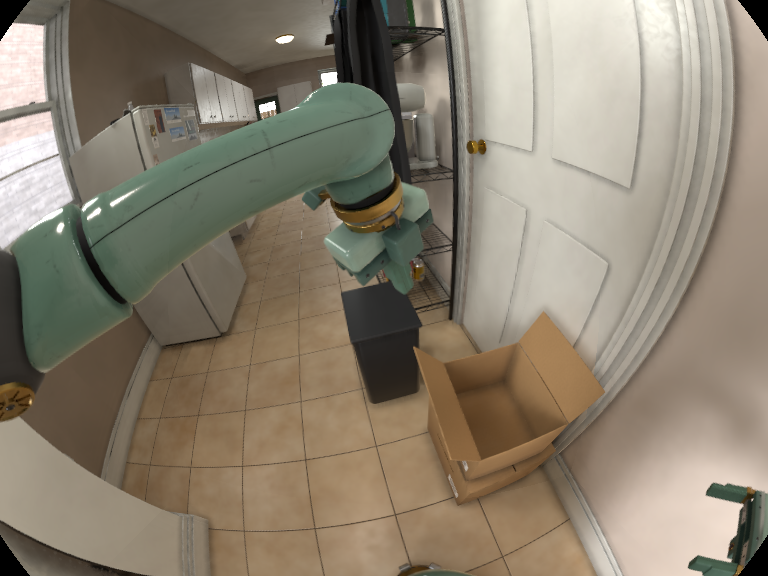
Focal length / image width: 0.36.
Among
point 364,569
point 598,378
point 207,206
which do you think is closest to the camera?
point 207,206

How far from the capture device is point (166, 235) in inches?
4.27

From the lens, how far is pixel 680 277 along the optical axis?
28.0cm

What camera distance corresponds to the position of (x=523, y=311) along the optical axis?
0.88 m

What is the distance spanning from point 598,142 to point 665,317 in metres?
0.39

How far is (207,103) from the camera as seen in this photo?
6.955 feet

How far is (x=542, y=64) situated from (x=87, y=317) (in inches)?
34.96

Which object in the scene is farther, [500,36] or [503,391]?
[503,391]

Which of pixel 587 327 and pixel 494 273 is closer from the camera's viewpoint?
pixel 587 327

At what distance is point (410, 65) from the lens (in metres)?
1.17

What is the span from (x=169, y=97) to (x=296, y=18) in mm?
2153

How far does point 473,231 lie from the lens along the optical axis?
3.718ft

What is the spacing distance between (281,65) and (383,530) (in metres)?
7.76

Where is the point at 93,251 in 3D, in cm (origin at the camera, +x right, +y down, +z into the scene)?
(-13.8, -1.7, 7.7)

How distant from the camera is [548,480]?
74.0cm

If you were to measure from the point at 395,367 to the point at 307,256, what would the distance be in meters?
1.59

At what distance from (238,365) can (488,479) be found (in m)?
1.37

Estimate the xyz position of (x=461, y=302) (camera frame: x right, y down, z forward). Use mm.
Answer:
(404, 76, 1396)

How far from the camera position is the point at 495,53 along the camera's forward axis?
582 mm

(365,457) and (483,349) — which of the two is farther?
(483,349)

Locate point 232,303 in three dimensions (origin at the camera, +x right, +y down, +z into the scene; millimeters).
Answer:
(-1044, 107, 1699)

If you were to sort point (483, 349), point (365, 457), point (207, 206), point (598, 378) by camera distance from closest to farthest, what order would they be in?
point (207, 206) → point (598, 378) → point (365, 457) → point (483, 349)

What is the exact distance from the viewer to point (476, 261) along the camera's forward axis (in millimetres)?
1173
